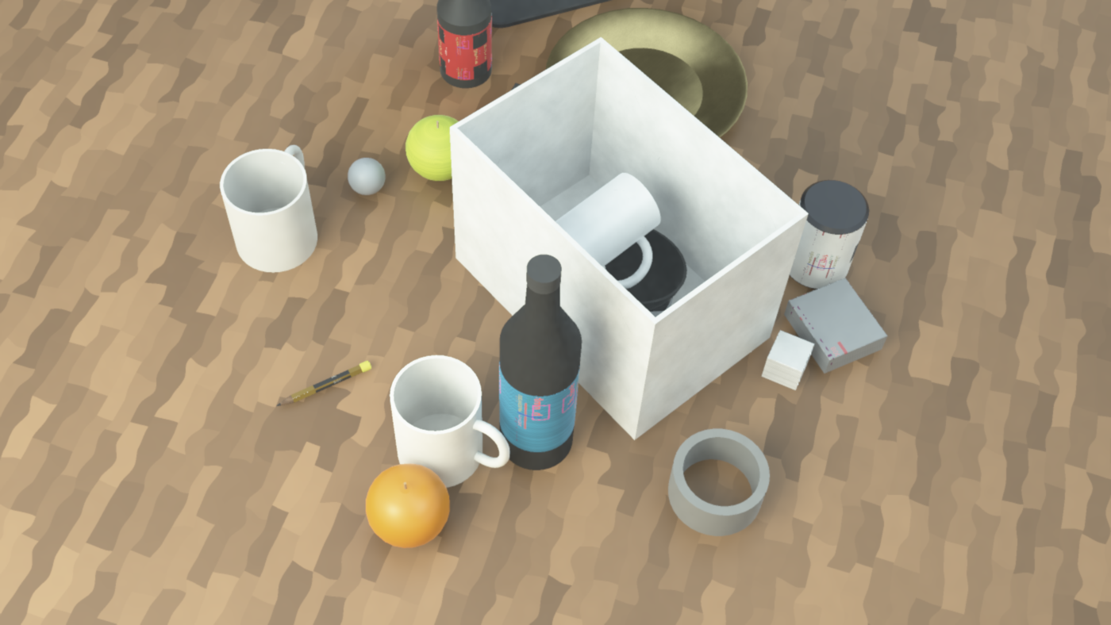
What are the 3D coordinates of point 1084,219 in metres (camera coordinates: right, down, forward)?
(0.621, -0.109, 1.568)

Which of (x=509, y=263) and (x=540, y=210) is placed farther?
(x=509, y=263)

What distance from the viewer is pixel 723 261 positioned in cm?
144.1

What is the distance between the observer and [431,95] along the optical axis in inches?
64.62

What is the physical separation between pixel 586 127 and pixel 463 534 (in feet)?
1.571

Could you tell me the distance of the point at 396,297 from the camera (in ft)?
4.834

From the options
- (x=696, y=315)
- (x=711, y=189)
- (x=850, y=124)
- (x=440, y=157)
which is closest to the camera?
(x=696, y=315)

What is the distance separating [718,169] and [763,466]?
0.302 metres

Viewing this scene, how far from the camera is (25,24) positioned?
1685 millimetres

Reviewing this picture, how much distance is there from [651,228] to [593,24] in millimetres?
417

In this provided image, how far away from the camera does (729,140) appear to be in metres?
1.617

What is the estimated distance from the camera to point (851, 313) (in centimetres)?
144.8

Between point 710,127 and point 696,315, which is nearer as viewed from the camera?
point 696,315

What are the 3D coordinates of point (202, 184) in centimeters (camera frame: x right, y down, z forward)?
(-41.0, -14.9, 155.2)

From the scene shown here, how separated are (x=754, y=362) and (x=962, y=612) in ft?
1.091

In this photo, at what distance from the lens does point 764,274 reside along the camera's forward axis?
1.310 m

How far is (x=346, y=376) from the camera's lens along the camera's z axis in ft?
4.613
